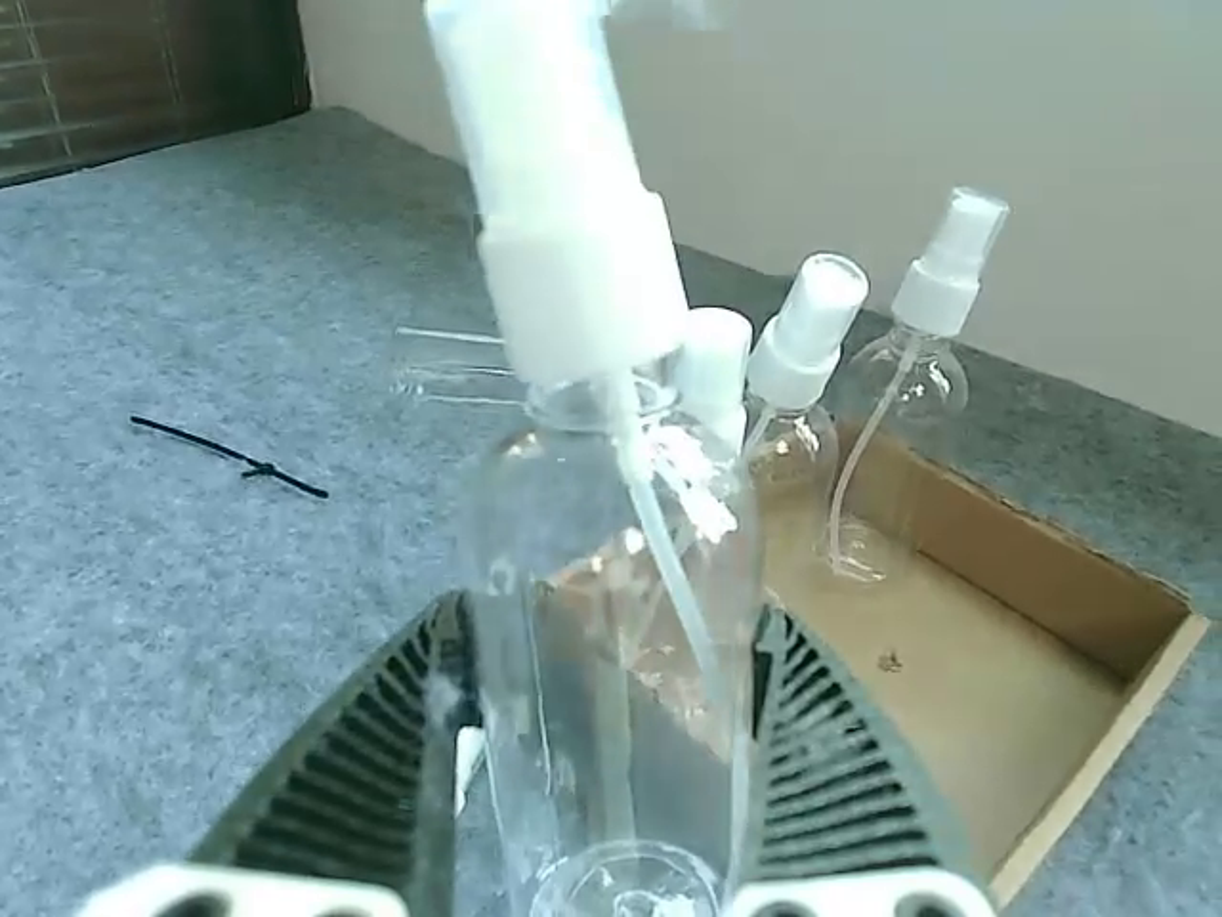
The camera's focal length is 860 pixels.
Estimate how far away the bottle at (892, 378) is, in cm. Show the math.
True size ≈ 4.1 cm
Endpoints: (849, 364), (965, 402)
Size in pixels = √((965 - 849)² + (402 - 364)²) = 122 px
Distance = focal length · true size / size in pixels = 860 · 4.1 / 122 = 28.9 cm
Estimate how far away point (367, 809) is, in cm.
8.8
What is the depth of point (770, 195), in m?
0.512
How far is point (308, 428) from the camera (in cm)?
39.0
